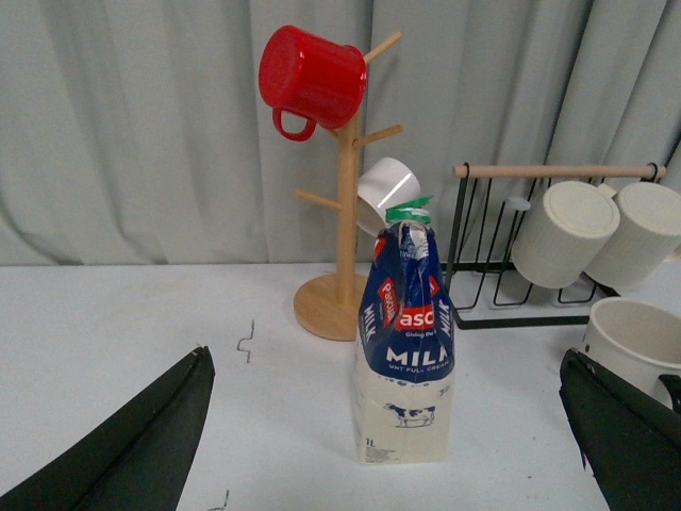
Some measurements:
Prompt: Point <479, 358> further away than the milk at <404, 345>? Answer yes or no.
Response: yes

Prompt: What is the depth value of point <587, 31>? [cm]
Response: 44.7 centimeters

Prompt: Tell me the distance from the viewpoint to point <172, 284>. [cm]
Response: 56.7 centimeters

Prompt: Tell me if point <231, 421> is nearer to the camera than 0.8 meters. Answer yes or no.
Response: yes

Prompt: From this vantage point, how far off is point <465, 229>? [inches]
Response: 21.4 inches

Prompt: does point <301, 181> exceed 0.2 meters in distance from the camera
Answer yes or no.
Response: yes

